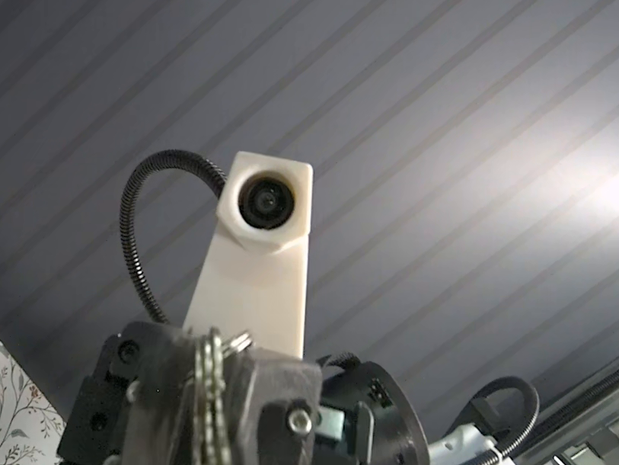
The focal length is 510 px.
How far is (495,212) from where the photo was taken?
28.44 inches

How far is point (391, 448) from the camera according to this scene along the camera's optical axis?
25.4 cm

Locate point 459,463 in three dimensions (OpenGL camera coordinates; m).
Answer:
(0.097, -0.148, -0.395)

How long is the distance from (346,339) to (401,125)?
0.271 metres

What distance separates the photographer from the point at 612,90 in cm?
71.5

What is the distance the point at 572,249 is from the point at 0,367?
0.733 m

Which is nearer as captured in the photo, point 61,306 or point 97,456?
point 97,456

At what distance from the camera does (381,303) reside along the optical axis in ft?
2.370

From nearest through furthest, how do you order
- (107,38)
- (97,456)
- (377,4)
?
(97,456) → (107,38) → (377,4)

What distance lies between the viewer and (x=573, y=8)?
0.689m

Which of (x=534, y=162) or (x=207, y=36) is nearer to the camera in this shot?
(x=207, y=36)

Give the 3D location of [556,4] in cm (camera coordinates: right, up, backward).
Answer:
(28.4, 25.7, -68.5)

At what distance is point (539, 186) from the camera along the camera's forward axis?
0.725 meters

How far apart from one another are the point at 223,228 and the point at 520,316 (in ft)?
2.100

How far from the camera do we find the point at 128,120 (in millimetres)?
625

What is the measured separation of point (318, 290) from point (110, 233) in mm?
287

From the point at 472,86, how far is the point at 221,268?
57.7 centimetres

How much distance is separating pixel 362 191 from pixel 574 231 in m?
0.270

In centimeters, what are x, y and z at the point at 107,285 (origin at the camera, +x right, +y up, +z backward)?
(-27.5, -6.8, -65.9)

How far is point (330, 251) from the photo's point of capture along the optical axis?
2.292 feet

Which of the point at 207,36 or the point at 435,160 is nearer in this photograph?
the point at 207,36

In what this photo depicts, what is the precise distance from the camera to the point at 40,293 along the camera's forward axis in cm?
64.5

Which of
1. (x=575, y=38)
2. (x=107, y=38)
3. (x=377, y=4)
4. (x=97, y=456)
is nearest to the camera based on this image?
(x=97, y=456)
